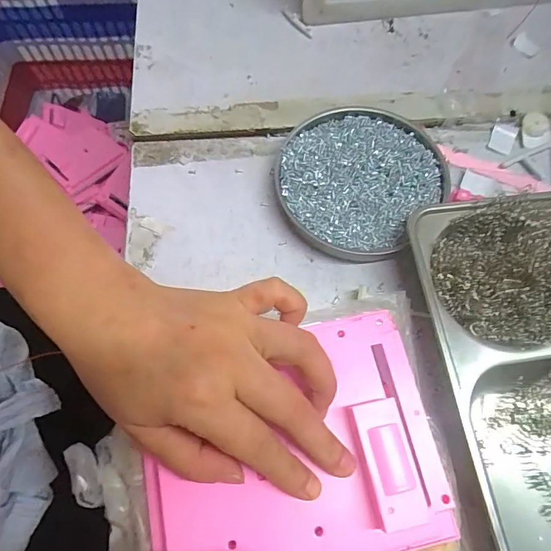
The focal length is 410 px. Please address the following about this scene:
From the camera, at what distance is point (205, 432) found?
0.189 m

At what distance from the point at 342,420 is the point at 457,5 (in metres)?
0.438

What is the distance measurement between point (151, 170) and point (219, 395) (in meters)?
0.236

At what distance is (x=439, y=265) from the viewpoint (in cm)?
28.4

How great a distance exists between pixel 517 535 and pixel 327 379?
0.169m

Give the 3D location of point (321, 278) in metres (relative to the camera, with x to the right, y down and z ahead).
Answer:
(0.036, 0.003, 0.322)

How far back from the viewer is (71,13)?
1003mm

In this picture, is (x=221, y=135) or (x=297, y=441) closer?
(x=297, y=441)

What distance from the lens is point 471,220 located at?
0.974 feet

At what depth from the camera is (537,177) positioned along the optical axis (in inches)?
14.12

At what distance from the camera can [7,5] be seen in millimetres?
987

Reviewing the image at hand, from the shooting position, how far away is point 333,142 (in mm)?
343

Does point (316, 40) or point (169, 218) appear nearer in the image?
point (169, 218)

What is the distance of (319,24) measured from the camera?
41.4cm

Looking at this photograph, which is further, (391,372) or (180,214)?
(180,214)

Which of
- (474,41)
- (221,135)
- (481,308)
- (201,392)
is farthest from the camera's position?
(474,41)

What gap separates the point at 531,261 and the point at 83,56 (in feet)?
4.016

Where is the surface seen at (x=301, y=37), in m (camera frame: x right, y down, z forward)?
(0.027, -0.242, 0.420)

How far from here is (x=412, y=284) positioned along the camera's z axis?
1.046 feet

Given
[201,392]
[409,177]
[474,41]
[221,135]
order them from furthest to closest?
[474,41] > [221,135] > [409,177] > [201,392]

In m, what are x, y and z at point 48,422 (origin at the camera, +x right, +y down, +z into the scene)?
(-0.165, 0.106, 0.299)

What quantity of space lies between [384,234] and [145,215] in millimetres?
193

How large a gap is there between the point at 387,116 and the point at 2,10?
110.9 cm
